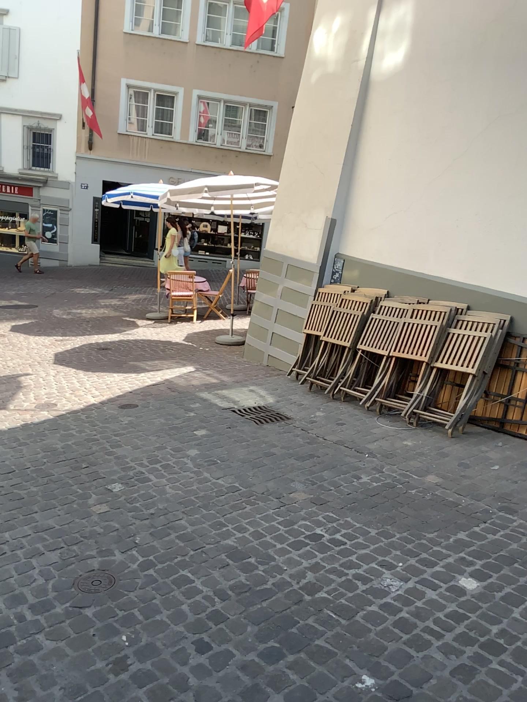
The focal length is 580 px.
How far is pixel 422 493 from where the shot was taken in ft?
11.6

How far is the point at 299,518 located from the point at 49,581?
50.7 inches

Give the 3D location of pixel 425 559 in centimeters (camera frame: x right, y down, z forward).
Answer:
(76, 100, 276)

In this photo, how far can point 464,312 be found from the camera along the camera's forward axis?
16.3 feet

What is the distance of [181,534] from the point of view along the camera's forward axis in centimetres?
297

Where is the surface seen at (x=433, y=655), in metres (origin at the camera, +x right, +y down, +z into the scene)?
(0.61, 1.11, 2.12)

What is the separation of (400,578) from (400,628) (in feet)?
1.17

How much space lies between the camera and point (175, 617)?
2.34 meters

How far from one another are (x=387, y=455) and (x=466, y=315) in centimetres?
153

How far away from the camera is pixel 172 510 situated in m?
3.24

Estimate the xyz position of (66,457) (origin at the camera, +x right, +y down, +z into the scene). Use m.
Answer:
(-1.34, 0.74, 3.94)

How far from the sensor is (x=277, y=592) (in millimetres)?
2498

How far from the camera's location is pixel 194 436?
444cm

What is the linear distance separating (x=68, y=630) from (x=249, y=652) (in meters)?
0.72

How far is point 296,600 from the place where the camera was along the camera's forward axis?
244 cm

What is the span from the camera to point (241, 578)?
260 centimetres

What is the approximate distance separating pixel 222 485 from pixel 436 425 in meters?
2.10

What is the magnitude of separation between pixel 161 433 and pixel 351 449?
144cm
